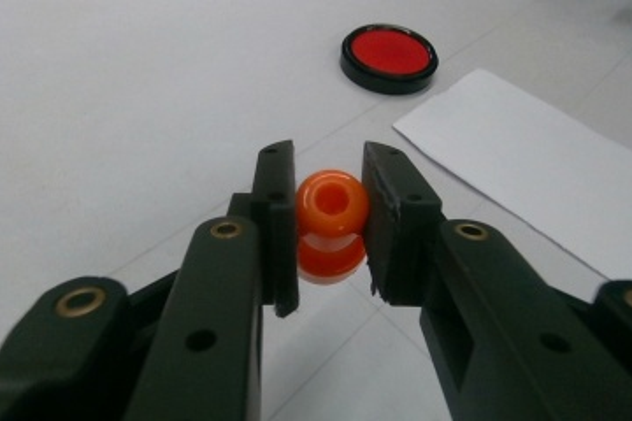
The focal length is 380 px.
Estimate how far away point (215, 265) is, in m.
0.07
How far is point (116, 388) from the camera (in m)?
0.06
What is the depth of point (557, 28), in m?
0.33
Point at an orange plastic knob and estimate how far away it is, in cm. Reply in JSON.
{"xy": [330, 193], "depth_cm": 10.6}
